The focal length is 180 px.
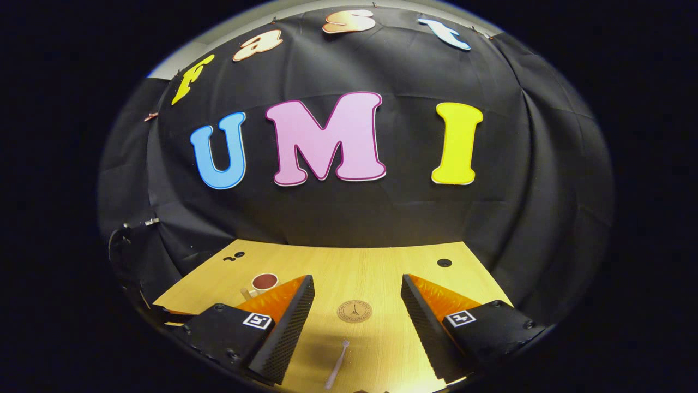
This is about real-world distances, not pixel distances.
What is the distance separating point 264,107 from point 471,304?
0.653 m

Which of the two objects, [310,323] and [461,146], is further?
[461,146]

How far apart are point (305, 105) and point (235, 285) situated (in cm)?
68.1

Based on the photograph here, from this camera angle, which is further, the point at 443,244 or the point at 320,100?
the point at 443,244

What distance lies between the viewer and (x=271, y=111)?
43.8 centimetres

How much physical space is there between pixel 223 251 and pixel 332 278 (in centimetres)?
56.5

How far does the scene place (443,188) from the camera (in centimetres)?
52.1

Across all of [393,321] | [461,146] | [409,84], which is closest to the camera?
[393,321]

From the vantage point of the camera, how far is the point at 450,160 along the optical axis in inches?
18.73

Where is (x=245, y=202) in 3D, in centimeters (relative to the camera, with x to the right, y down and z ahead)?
(-41.5, 0.3, 60.3)

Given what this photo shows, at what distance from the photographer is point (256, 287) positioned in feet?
1.106

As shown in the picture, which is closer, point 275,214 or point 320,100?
point 320,100

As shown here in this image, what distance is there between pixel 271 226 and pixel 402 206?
515mm

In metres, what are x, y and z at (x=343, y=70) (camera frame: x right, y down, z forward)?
(-0.019, -0.441, 0.380)

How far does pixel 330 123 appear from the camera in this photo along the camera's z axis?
1.493 ft

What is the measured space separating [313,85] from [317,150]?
239mm

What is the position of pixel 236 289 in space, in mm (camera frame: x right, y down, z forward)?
(-366, 319, 405)

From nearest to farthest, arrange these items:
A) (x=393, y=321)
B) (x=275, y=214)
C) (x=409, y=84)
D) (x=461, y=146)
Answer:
(x=393, y=321), (x=409, y=84), (x=461, y=146), (x=275, y=214)

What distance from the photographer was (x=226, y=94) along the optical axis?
398 mm

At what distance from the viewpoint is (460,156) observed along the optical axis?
0.465 m

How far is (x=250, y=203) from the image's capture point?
60.4cm

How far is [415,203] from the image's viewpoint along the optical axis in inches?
21.82

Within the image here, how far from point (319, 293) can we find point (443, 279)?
371 mm
